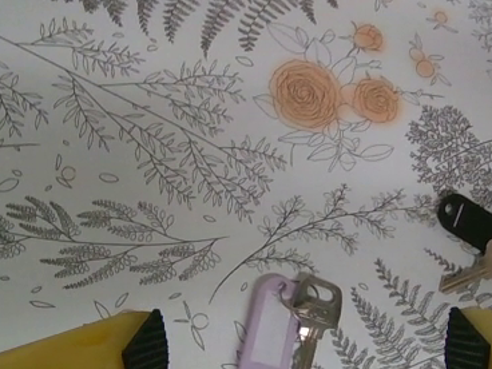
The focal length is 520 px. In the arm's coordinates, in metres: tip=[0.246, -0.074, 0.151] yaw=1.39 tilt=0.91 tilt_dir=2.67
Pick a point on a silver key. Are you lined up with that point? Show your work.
Silver key: pixel (317, 301)
Spot straight below the gripper: (192, 352)
Gap right in the image ≈ 0.055 m
Gap up in the image ≈ 0.021 m
Image right, in the arm's axes = (cos(yaw), sin(yaw)) = (cos(1.39), sin(1.39)) = (0.180, 0.984)
Image up, in the arm's axes = (-sin(yaw), cos(yaw)) = (-0.984, 0.180)
Move = gap right · image right + gap up · image up = 0.055 · (0.180, 0.984) + 0.021 · (-0.984, 0.180) = (-0.011, 0.058) m
Goal = tip + move = (0.246, -0.074) + (-0.011, 0.058) = (0.235, -0.016) m
Distance to move = √((-0.011)² + 0.058²) = 0.059 m
Lined up (within 0.02 m)? 0.059 ≥ 0.02, so no
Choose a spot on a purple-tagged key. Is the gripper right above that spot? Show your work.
Purple-tagged key: pixel (270, 328)
Spot straight below the gripper: (192, 352)
Gap right in the image ≈ 0.033 m
Gap up in the image ≈ 0.010 m
Image right, in the arm's axes = (cos(yaw), sin(yaw)) = (cos(1.39), sin(1.39)) = (0.180, 0.984)
Image up, in the arm's axes = (-sin(yaw), cos(yaw)) = (-0.984, 0.180)
Move = gap right · image right + gap up · image up = 0.033 · (0.180, 0.984) + 0.010 · (-0.984, 0.180) = (-0.004, 0.034) m
Goal = tip + move = (0.246, -0.074) + (-0.004, 0.034) = (0.242, -0.040) m
Distance to move = √((-0.004)² + 0.034²) = 0.034 m
Lined up (within 0.02 m)? 0.034 ≥ 0.02, so no
